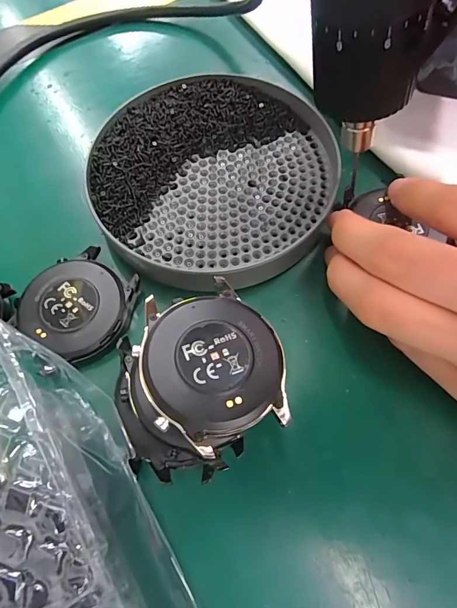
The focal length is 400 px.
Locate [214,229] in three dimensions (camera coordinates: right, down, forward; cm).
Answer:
(-0.6, -3.3, 17.7)

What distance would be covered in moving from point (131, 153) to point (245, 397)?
0.130 m

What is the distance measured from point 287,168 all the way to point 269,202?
2.2cm

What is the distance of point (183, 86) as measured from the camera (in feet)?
0.666

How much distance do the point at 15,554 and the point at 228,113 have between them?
0.639 ft

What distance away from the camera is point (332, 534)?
0.927 feet

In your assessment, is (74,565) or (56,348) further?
(56,348)

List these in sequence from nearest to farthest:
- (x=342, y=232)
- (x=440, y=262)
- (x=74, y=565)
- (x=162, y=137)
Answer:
1. (x=74, y=565)
2. (x=440, y=262)
3. (x=342, y=232)
4. (x=162, y=137)

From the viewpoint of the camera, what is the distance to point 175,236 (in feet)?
0.581

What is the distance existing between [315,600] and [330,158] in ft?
0.849

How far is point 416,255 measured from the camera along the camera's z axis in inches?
4.89

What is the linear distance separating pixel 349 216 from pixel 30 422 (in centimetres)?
13.3

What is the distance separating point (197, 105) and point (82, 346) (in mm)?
132

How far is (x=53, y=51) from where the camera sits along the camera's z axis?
24.7cm

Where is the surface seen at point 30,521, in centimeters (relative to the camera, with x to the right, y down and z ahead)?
(-5.0, 5.5, 9.9)

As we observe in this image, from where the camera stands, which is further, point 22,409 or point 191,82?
point 191,82

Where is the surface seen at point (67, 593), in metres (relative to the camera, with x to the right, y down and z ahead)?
(-0.038, 0.068, 0.093)

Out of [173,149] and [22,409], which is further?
[173,149]

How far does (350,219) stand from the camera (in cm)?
15.6

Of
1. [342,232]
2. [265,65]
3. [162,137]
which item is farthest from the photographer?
[265,65]

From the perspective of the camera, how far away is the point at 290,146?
0.195 m

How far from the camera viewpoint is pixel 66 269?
0.168 m

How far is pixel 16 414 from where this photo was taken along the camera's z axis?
0.109 metres
